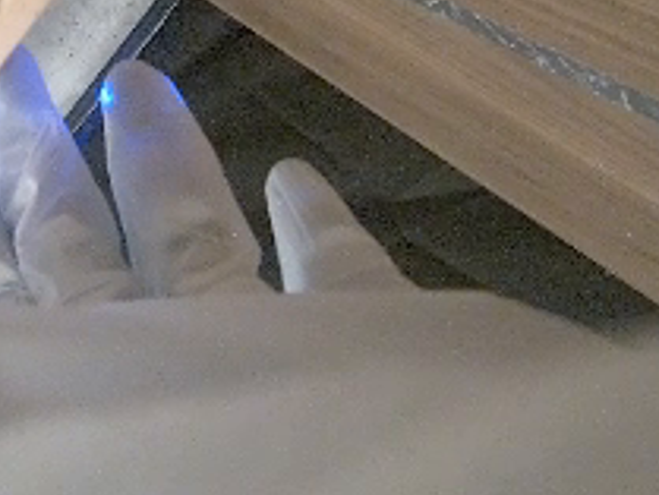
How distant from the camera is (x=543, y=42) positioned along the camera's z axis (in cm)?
32.3

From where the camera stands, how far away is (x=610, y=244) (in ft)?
1.644

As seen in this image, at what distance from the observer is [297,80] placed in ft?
2.284

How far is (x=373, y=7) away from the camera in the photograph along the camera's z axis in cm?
42.0

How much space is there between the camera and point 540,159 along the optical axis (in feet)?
1.481

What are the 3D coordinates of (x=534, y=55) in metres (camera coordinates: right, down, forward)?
(0.077, -0.073, 0.339)

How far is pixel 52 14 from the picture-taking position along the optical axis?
2.408ft

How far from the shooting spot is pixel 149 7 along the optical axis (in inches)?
31.56

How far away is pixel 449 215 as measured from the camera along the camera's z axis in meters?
0.612

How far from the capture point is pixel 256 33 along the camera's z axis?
706mm
